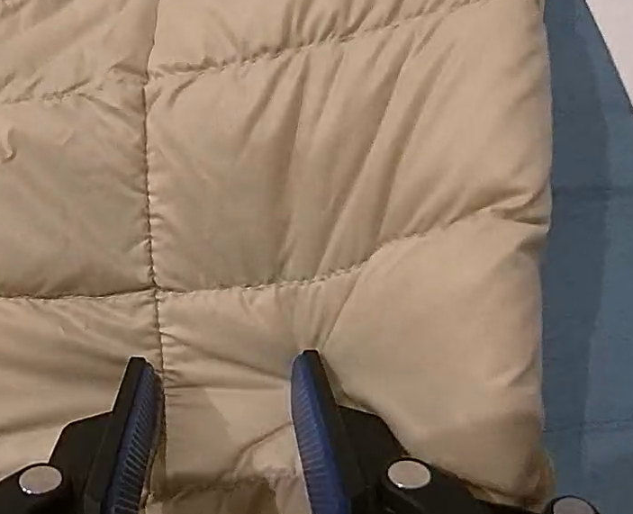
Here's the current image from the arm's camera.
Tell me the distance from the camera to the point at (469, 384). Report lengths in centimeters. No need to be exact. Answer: 9
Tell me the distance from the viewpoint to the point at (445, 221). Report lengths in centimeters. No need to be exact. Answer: 11
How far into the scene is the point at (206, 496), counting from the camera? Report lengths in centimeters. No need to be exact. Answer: 11
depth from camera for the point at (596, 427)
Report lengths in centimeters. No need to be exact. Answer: 12
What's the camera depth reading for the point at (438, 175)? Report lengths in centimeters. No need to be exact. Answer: 11
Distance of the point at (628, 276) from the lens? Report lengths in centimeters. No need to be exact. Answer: 13
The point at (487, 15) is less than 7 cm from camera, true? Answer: no
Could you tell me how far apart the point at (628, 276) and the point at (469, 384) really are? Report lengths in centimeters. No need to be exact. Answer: 7
